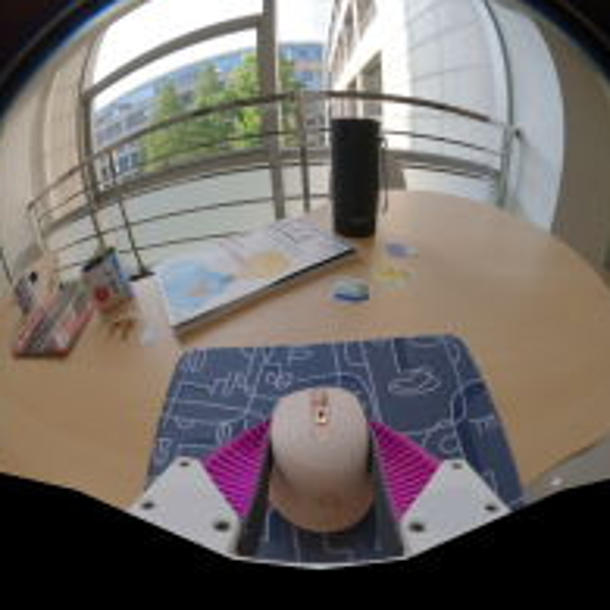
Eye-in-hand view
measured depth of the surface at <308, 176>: 146 cm
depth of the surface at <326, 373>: 24 cm
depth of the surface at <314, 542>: 13 cm
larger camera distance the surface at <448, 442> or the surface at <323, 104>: The surface at <323, 104>
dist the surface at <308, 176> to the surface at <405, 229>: 114 cm
